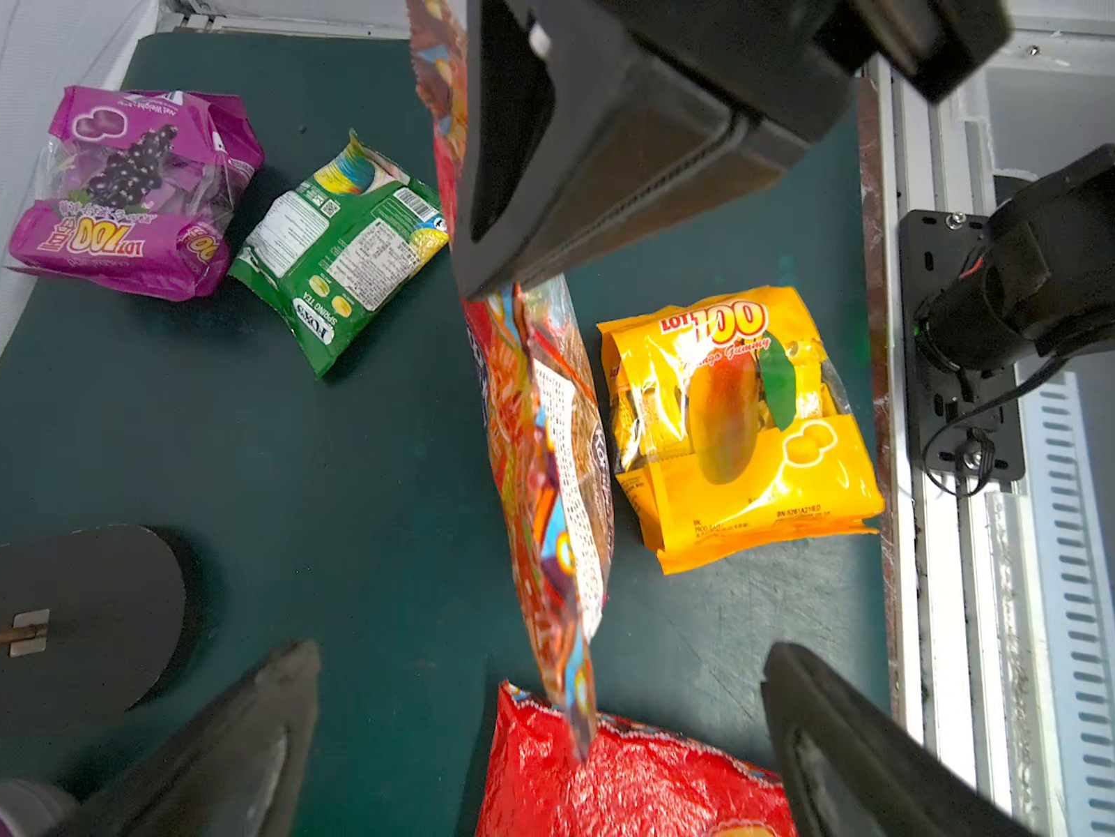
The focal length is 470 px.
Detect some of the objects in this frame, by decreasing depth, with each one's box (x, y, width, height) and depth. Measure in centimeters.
1. green snack bag: [229, 133, 220, 242]; 36.6 cm
2. yellow candy bag: [599, 287, 285, 286]; 28.6 cm

